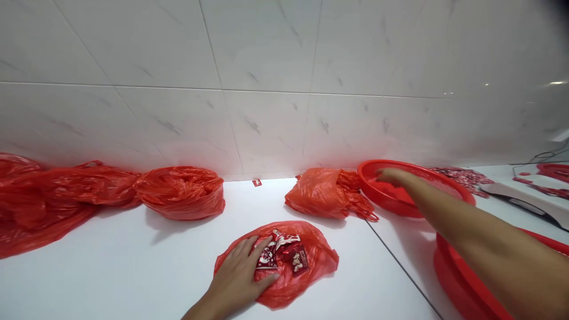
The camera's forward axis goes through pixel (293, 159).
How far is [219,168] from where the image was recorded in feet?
1.910

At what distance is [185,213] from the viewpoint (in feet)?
1.259

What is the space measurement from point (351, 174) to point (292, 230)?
1.040ft

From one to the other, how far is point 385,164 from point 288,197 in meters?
0.491

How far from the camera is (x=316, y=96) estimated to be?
43.8 cm

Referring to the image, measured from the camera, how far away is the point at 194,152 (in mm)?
506

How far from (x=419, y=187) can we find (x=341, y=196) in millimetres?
178

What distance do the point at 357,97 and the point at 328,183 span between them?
0.383 m

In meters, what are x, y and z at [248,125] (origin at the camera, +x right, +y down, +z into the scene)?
(-0.150, -0.150, 0.467)

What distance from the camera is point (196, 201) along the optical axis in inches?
14.43

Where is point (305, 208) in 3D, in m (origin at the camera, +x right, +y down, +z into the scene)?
(0.036, 0.201, 0.435)

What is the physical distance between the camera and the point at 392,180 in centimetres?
44.9

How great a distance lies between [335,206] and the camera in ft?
1.230

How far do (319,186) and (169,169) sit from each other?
516mm

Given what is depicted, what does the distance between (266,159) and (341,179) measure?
12.31 inches

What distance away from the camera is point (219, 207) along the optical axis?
462mm

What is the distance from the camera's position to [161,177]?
1.658 feet

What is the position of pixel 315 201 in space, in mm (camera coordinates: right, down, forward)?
(62, 157, 399)
